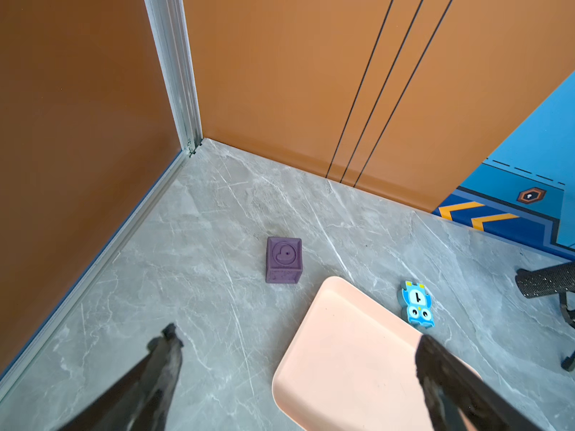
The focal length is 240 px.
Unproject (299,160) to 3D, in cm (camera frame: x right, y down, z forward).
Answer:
(3.1, -12.3, 57.0)

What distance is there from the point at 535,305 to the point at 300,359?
0.487 metres

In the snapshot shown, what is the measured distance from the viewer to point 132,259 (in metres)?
0.399

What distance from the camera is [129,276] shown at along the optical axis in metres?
0.384

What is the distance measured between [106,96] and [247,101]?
233 mm

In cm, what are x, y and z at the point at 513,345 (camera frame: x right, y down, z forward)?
(39.9, 21.5, 40.5)

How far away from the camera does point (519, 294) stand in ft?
1.520

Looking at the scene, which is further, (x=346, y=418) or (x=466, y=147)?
(x=466, y=147)

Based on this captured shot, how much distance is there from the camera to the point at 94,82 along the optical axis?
13.36 inches

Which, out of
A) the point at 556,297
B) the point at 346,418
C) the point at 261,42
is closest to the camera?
the point at 346,418

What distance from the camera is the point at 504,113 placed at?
37.7cm

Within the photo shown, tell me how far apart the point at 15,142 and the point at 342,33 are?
0.433 meters

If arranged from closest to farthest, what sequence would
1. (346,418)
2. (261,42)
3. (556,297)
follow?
(346,418) → (261,42) → (556,297)

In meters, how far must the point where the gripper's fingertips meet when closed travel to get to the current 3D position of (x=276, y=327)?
0.298

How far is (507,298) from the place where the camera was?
45.6 centimetres

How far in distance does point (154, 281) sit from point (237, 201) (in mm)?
190

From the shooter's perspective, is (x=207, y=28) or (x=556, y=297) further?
(x=556, y=297)

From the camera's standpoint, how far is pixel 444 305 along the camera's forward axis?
0.429 meters

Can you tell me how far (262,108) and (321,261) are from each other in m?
0.314

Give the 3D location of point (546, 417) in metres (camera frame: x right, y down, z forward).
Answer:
(0.400, 0.291, 0.353)

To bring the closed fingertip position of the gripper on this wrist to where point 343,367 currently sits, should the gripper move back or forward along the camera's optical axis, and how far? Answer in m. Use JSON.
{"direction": "forward", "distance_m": 0.258}

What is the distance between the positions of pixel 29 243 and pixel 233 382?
0.308 metres

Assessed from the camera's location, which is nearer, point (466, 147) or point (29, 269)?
point (29, 269)

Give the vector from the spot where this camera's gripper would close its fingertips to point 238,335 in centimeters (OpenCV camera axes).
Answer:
(-7.6, 11.5, 26.4)

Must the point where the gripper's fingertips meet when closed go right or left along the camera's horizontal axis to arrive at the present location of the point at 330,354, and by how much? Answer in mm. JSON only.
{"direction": "right", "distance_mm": 59}

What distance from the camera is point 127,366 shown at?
1.064 ft

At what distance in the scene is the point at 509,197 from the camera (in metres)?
0.485
